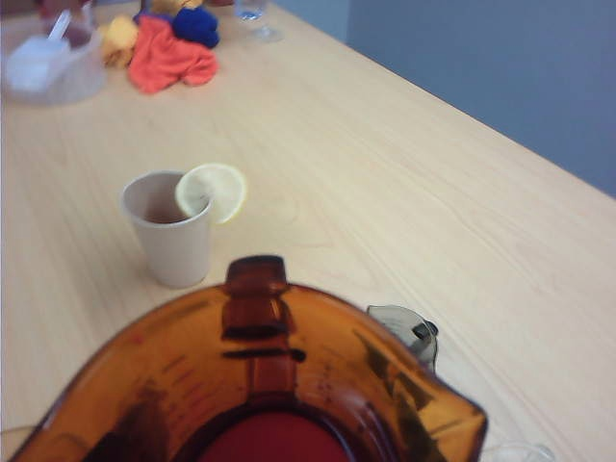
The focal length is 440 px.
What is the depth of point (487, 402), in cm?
35.6
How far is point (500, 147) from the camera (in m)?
0.65
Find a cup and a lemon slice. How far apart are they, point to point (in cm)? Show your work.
Cup: at (174, 240), depth ≈ 35.7 cm
Lemon slice: at (218, 183), depth ≈ 37.7 cm
Difference across the image ≈ 5.8 cm
Depth difference = 37.7 − 35.7 = 2.0 cm
Total distance = √(difference across the image² + depth difference²) = √(5.8² + 2.0²) = 6.1 cm
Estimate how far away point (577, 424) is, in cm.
34.8
